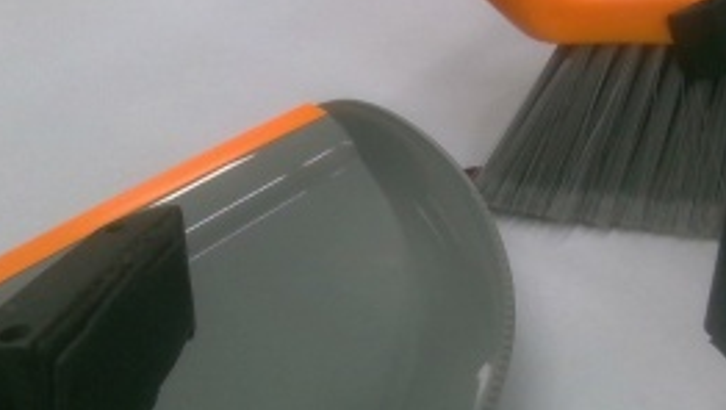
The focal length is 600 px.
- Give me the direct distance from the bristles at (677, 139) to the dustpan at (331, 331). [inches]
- 5 inches.
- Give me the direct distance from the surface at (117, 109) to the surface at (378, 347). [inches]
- 6 inches.
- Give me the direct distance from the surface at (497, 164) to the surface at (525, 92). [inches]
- 2 inches.
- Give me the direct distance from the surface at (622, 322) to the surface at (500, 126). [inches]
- 4 inches.
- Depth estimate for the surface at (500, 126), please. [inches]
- 10 inches.
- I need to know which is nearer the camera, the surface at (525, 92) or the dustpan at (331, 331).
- The dustpan at (331, 331).
